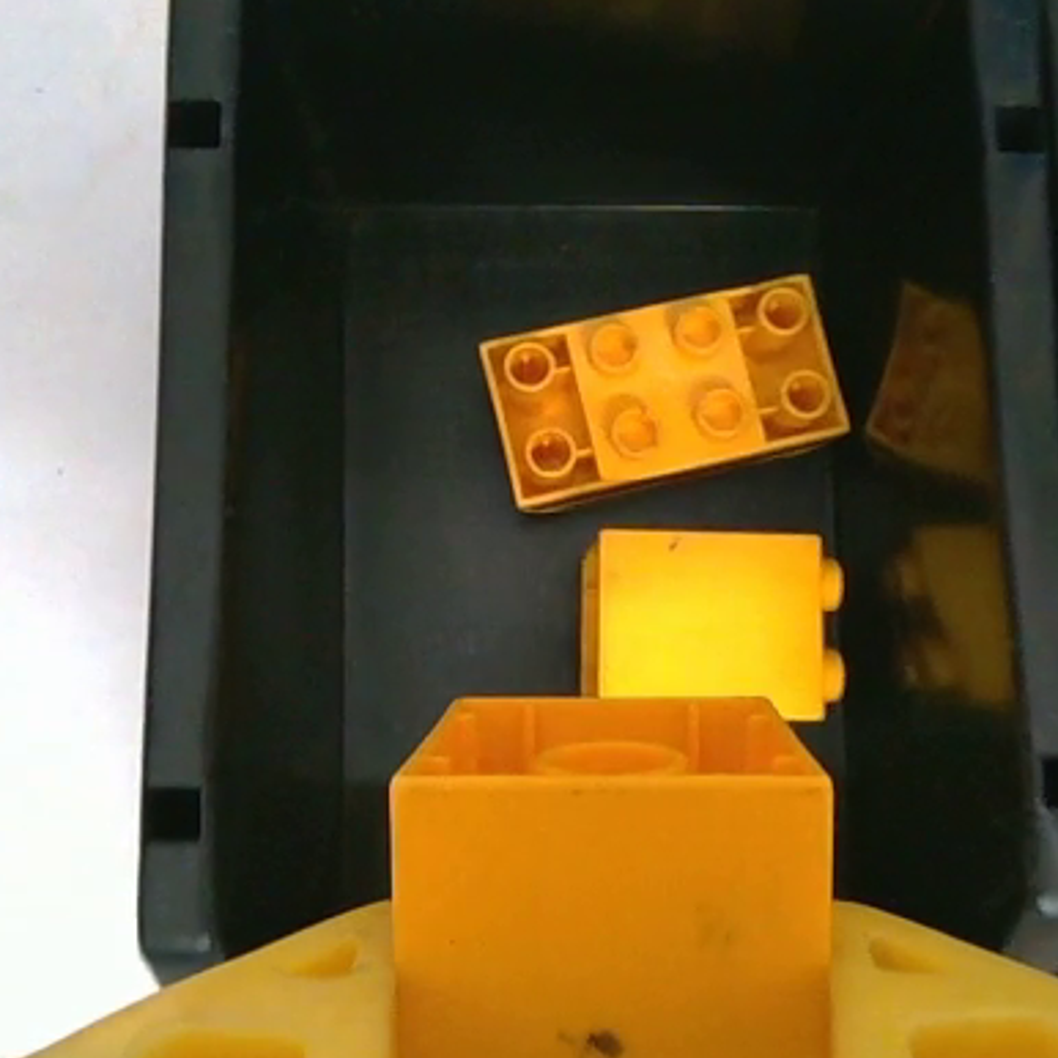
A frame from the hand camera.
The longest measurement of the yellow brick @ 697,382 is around 6.3 centimetres.
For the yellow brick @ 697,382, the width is 3.1 centimetres.
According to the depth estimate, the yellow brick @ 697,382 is 20.0 centimetres from the camera.
